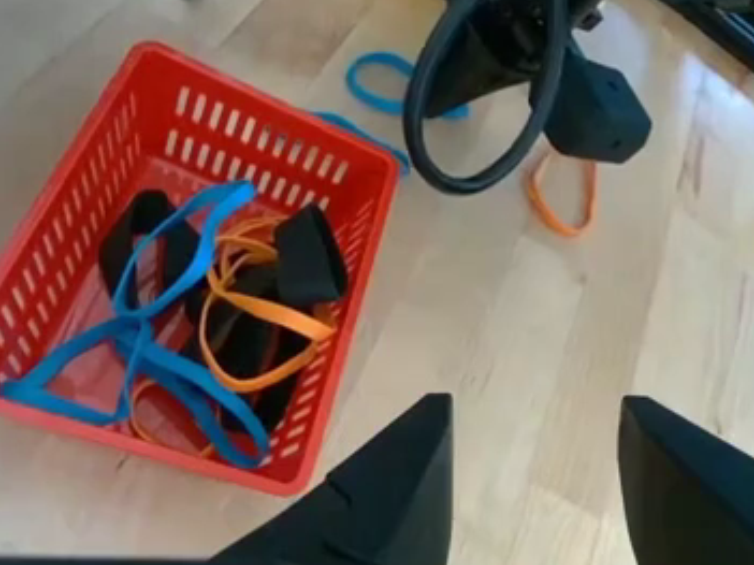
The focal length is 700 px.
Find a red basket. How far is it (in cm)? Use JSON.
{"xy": [185, 132], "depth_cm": 30.1}
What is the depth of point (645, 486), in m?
0.092
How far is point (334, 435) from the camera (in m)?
0.303
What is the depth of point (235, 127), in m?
0.297
